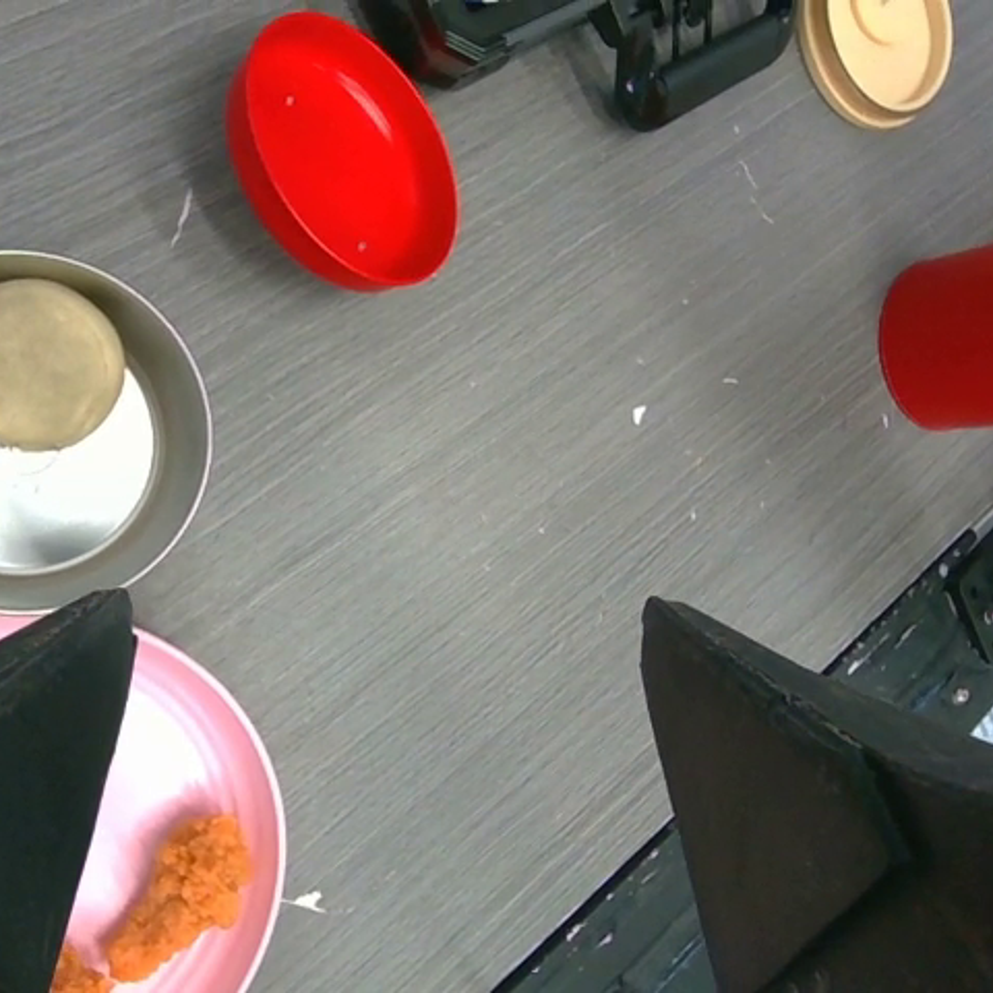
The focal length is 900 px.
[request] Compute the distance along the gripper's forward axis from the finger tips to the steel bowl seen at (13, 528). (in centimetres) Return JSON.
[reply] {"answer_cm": 12.3}
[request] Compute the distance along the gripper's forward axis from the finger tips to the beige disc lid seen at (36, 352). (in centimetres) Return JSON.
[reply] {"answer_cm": 14.8}
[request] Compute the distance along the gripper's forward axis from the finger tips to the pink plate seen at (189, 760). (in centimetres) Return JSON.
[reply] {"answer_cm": 6.7}
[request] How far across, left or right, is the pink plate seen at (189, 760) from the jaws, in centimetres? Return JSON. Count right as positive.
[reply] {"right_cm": -8.1}
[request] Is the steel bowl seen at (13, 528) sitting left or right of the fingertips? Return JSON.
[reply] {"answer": "left"}
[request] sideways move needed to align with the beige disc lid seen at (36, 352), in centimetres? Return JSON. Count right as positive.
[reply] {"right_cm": -11.9}
